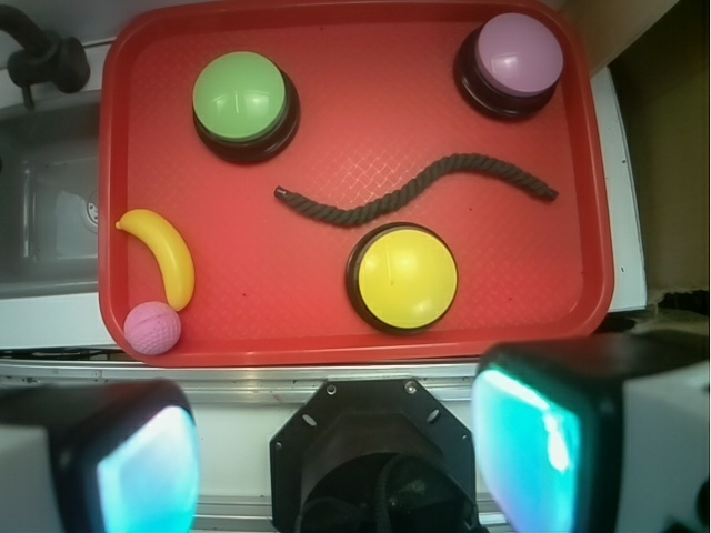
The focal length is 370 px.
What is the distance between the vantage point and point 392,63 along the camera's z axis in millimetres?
309

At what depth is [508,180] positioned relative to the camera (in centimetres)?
30.2

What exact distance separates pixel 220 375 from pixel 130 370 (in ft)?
0.246

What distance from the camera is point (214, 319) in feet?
0.959

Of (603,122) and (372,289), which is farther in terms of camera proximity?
(603,122)

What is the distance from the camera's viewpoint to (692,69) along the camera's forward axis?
0.804 ft

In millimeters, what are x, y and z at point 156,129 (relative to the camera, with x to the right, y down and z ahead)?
(-154, -121, 303)

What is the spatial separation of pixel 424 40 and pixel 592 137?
16.6 cm

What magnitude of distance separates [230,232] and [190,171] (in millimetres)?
62

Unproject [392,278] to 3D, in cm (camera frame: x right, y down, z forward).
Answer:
(3.9, 0.4, 26.0)

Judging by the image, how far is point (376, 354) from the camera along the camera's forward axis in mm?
285

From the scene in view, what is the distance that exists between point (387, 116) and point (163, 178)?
0.194 meters

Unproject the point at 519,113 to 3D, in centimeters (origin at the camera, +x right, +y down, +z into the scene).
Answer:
(15.2, -13.2, 29.7)

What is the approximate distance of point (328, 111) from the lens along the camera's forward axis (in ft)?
1.002

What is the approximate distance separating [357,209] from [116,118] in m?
0.219

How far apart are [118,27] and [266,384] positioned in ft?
1.118

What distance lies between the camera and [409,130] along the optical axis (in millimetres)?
305

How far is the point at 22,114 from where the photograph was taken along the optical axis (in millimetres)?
304

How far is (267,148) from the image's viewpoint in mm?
292
